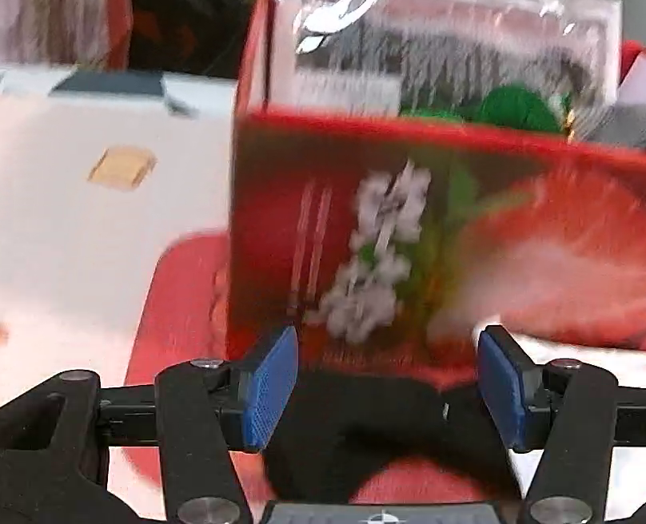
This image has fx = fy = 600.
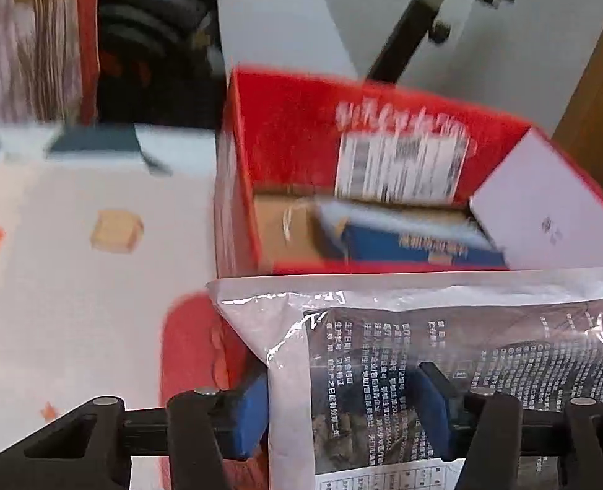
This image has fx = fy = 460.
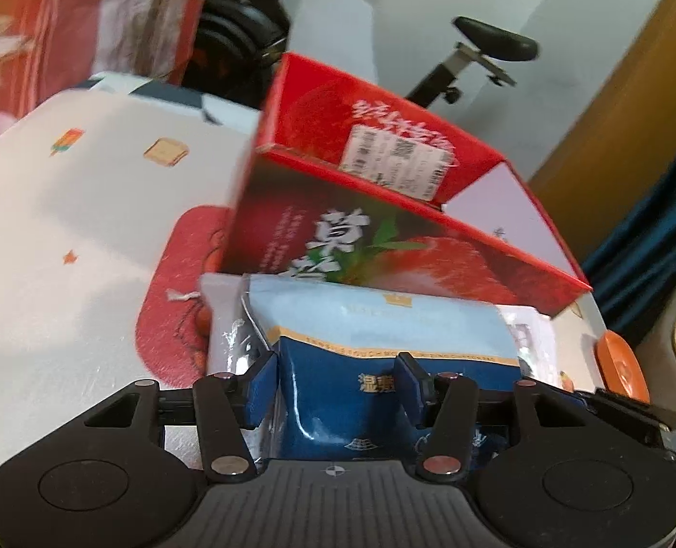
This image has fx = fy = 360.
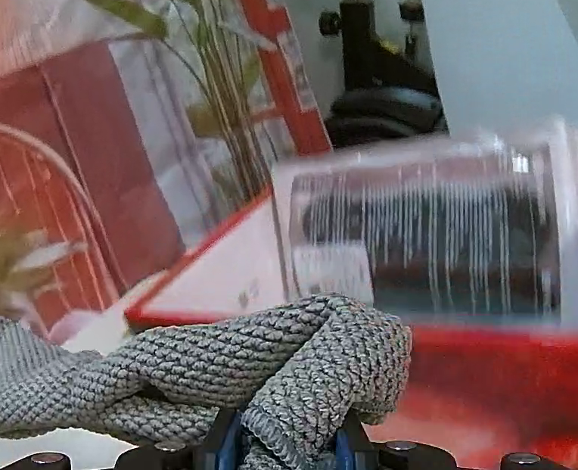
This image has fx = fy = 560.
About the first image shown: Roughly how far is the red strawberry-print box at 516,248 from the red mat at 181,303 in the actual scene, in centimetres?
17.5cm.
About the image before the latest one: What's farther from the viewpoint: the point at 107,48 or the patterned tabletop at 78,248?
The point at 107,48.
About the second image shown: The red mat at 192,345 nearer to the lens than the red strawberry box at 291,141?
Yes.
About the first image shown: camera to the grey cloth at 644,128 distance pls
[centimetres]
36.2cm.
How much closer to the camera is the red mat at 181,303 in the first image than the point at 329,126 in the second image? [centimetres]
8.4cm.
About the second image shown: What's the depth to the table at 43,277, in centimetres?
31.9cm.
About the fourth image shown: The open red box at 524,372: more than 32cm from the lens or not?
No.
